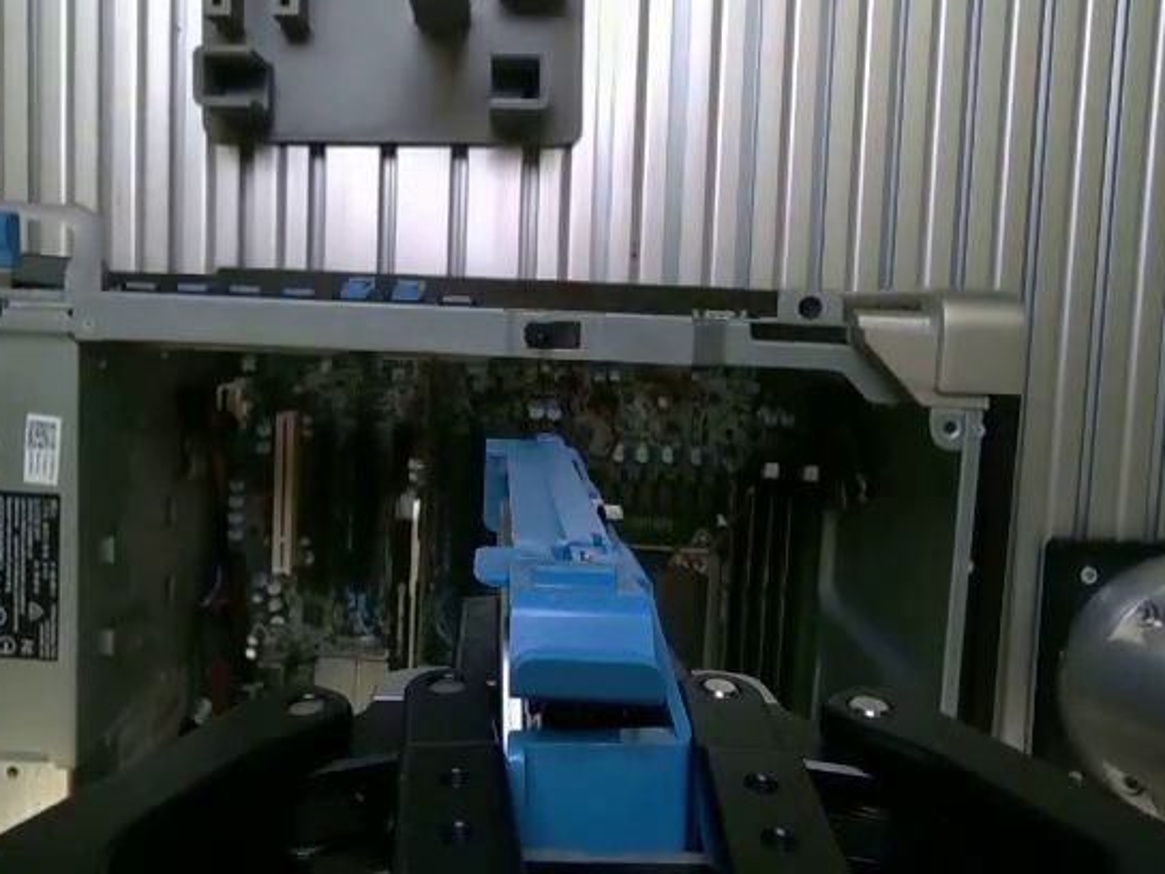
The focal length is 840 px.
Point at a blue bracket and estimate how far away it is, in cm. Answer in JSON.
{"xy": [602, 789], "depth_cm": 9.3}
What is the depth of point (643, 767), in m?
0.09
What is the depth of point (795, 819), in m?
0.08
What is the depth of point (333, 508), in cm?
45.5
